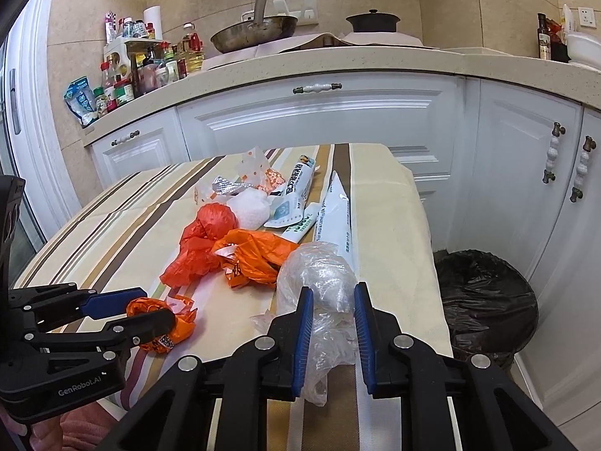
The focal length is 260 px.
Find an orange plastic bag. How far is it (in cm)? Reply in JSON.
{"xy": [261, 252], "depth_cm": 17.5}
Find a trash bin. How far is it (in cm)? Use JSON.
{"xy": [489, 303], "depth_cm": 46.4}
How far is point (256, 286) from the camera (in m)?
0.199
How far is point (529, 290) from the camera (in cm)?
41.2
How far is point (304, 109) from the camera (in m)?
0.587
